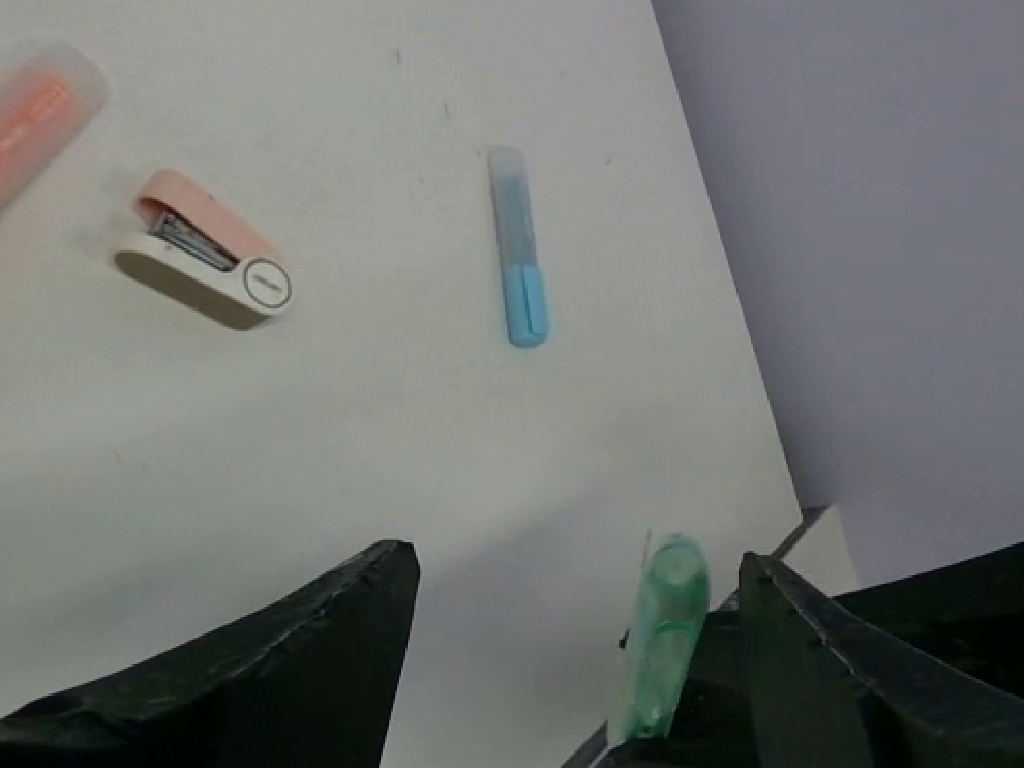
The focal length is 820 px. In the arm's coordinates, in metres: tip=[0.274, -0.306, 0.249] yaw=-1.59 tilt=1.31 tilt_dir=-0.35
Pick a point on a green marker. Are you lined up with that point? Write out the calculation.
Green marker: pixel (669, 644)
Going straight down, the gripper lands at: (96, 625)
Offset right in the picture ≈ 0.020 m
Offset up in the picture ≈ -0.013 m
Picture right, in the arm's axes = (cos(yaw), sin(yaw)) = (cos(-1.59), sin(-1.59)) = (-0.019, -1.000)
Picture up, in the arm's axes = (-sin(yaw), cos(yaw)) = (1.000, -0.019)
Move = offset right · picture right + offset up · picture up = 0.020 · (-0.019, -1.000) + (-0.013) · (1.000, -0.019) = (-0.013, -0.020) m
New position = tip + move = (0.274, -0.306) + (-0.013, -0.020) = (0.261, -0.326) m
Distance to move = √((-0.013)² + (-0.020)²) = 0.024 m
Lined up (within 0.02 m)? 0.024 ≥ 0.02, so no
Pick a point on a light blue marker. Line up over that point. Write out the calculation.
Light blue marker: pixel (520, 245)
Going straight down, the gripper lands at: (96, 625)
Offset right in the picture ≈ 0.182 m
Offset up in the picture ≈ 0.233 m
Picture right, in the arm's axes = (cos(yaw), sin(yaw)) = (cos(-1.59), sin(-1.59)) = (-0.019, -1.000)
Picture up, in the arm's axes = (-sin(yaw), cos(yaw)) = (1.000, -0.019)
Move = offset right · picture right + offset up · picture up = 0.182 · (-0.019, -1.000) + 0.233 · (1.000, -0.019) = (0.230, -0.186) m
New position = tip + move = (0.274, -0.306) + (0.230, -0.186) = (0.504, -0.492) m
Distance to move = √(0.230² + (-0.186)²) = 0.296 m
Lined up before the move (within 0.02 m)? 0.296 ≥ 0.02, so no
